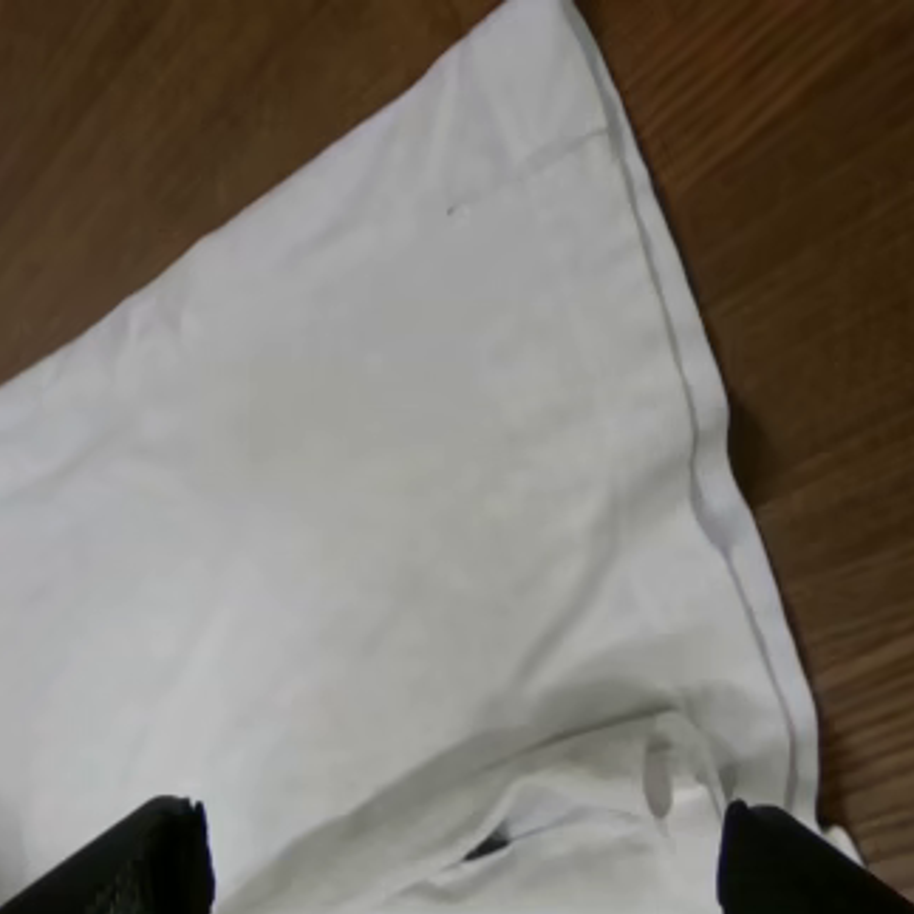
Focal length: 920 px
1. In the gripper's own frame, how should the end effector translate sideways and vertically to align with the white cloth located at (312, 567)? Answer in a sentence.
Move the gripper 0.051 m to the left and 0.073 m down.
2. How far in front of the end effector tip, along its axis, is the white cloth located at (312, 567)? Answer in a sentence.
The along-axis distance from the fingertips to the white cloth located at (312, 567) works out to 0.195 m.
